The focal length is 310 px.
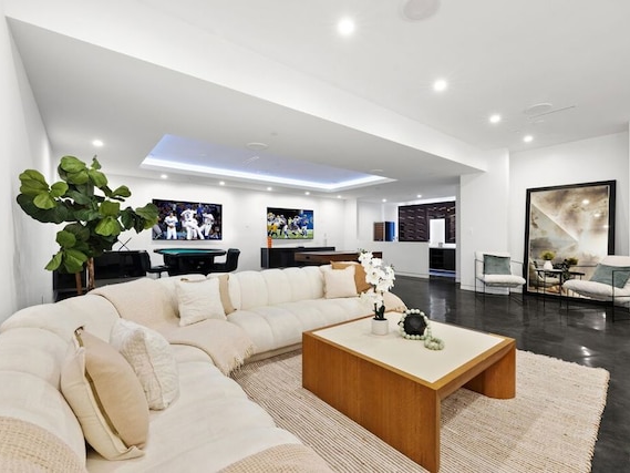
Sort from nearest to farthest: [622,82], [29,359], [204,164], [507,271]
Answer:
1. [29,359]
2. [622,82]
3. [507,271]
4. [204,164]

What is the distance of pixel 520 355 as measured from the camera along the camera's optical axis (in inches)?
115

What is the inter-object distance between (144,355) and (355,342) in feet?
4.46

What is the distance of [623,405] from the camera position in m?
2.05

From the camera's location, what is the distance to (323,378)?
2248mm

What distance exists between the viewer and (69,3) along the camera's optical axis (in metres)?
2.20

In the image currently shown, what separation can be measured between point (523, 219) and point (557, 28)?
427 centimetres

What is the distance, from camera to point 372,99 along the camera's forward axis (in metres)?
3.86

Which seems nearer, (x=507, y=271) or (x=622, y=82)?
(x=622, y=82)

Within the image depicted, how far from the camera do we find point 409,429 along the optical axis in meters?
1.66

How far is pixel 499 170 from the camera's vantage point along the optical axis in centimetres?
588

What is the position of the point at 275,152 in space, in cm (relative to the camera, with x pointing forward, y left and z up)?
(504, 64, 138)

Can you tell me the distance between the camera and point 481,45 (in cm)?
273

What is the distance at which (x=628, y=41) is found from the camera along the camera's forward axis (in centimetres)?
261

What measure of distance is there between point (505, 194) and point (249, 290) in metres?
5.30

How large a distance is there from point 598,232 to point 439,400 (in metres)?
5.46

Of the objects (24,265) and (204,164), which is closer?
(24,265)

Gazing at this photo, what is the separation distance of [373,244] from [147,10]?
8.61m

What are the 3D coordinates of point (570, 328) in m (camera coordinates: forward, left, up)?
(3.76, -3.31, -1.18)

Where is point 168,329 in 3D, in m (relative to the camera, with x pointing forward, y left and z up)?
(2.54, 1.17, -0.75)

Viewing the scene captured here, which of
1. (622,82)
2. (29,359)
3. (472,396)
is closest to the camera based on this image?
(29,359)

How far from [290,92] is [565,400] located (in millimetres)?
3579

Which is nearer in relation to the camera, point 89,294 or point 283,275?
point 89,294
